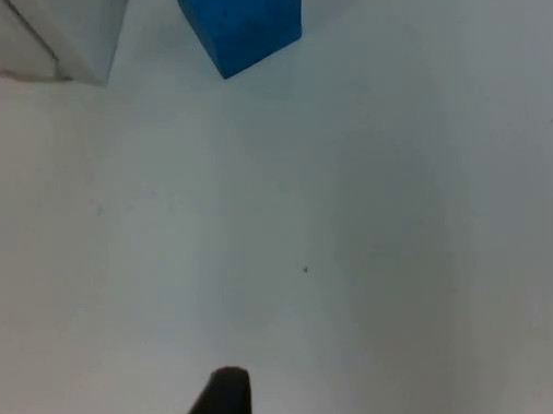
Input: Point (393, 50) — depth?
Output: The camera sees point (393, 50) at a depth of 36.4 cm.
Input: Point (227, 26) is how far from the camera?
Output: Relative to the camera, point (227, 26) sits at a depth of 32.0 cm.
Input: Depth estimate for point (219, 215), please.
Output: The camera sees point (219, 215) at a depth of 34.6 cm.
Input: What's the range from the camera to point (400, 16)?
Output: Measured from the camera, point (400, 16) is 36.9 cm away.
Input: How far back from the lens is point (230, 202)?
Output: Point (230, 202) lies at roughly 34.8 cm from the camera.
